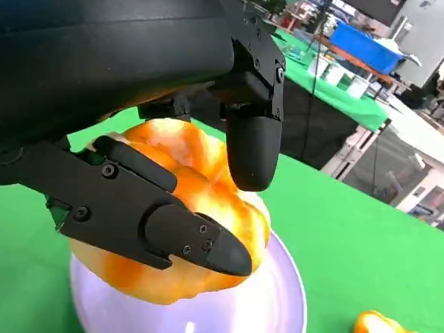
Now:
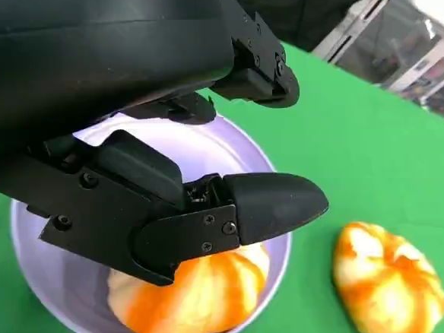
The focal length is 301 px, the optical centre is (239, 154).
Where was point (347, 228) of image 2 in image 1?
[361, 315]
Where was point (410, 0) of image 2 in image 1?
[397, 137]
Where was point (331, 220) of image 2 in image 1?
[346, 313]
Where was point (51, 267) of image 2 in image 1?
[89, 310]
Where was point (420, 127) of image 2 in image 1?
[424, 238]
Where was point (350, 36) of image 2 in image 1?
[349, 162]
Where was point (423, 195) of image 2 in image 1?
[438, 301]
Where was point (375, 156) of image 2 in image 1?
[383, 259]
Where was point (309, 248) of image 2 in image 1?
out of view
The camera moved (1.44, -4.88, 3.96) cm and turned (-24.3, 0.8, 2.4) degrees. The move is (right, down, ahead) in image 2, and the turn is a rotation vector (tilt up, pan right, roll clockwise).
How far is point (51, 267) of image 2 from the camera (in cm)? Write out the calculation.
In image 1: (89, 310)
Lens distortion: small
With the camera's turn undone = (89, 310) rotated by (24.3, -0.8, -2.4) degrees = (105, 176)
Disparity in y = 176 - 267 = -91 px
Pixels from centre = 176 - 154 = 22 px
Depth = (focal length * move down - pixels from centre * move ahead) / disparity = (301 * (-4.88) - 22 * 3.96) / (-91) = (-1468.88 - 87.12) / (-91) = -1556 / (-91) = 17.1 cm
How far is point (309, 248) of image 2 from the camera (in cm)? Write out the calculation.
In image 1: out of view, so can't triangulate
Depth: about 27.6 cm
